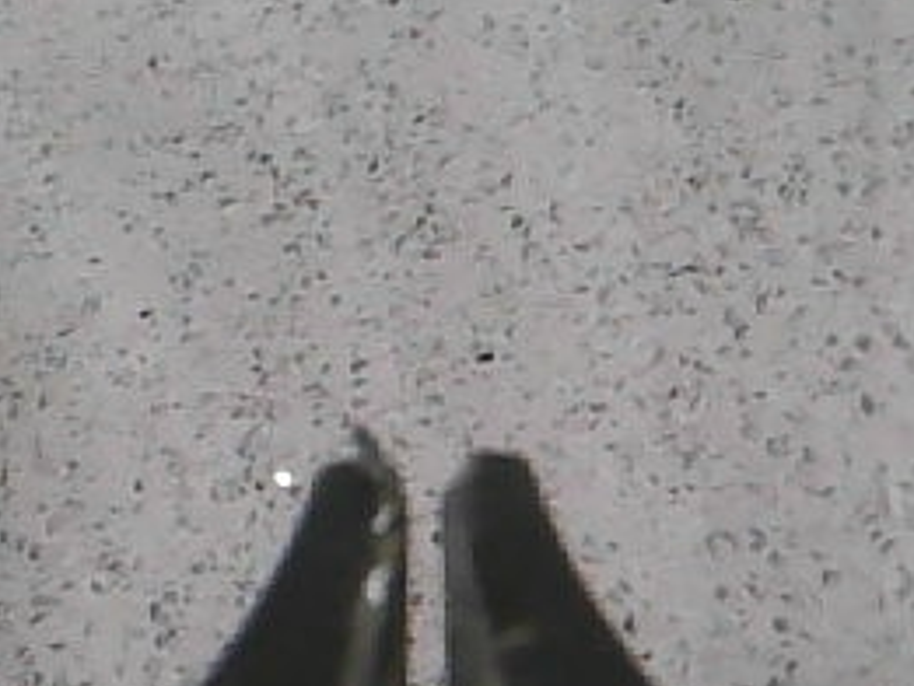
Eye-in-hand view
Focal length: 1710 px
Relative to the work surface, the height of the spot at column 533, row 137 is 0.00 m.
